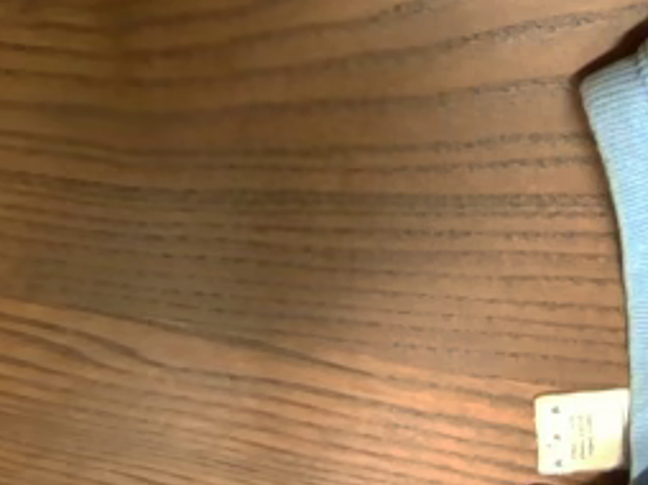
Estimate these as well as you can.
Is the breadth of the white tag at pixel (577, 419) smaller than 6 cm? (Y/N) Y
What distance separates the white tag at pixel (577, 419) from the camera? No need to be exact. Looks like 23 cm.
